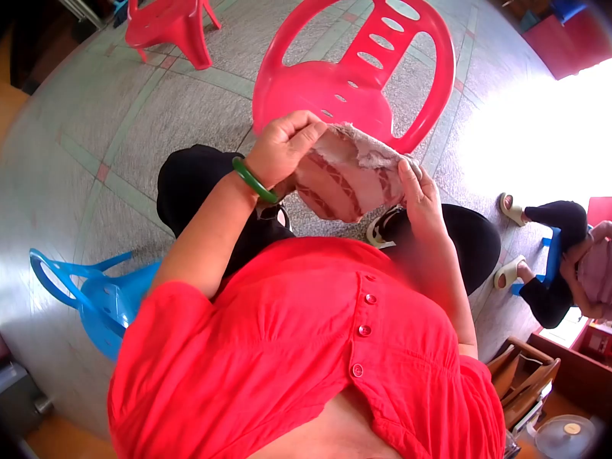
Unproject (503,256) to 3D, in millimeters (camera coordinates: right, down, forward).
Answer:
(994, 137, 869)

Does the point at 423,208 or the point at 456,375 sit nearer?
the point at 456,375

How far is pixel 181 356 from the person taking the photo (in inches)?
6.01

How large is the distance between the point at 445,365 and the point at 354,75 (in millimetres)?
661

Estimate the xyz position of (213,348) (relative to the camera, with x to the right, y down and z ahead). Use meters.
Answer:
(-0.077, 0.098, 0.166)

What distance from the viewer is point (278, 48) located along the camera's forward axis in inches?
17.77

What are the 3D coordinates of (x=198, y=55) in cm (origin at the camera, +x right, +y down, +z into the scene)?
(-41.8, -68.0, 66.3)

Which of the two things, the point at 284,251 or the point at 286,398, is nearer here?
the point at 286,398

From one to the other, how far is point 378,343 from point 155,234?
2.814 feet

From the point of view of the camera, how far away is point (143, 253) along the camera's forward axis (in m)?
0.751

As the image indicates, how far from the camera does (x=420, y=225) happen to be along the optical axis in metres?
0.305

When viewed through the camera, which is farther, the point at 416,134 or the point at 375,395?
the point at 416,134

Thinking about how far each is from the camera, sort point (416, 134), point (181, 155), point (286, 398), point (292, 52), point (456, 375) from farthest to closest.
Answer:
point (292, 52)
point (416, 134)
point (181, 155)
point (456, 375)
point (286, 398)

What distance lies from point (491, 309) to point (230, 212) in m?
1.268

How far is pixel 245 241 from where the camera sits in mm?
429

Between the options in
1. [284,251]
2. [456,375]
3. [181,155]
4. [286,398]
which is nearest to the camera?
[286,398]

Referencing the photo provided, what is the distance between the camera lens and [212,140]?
0.763m

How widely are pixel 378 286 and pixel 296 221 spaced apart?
565mm

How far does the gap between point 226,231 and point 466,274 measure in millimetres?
482

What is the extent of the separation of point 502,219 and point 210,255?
1.236 meters

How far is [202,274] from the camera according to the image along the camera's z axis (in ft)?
0.942

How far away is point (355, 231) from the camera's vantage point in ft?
2.631

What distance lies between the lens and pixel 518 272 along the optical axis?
0.771m
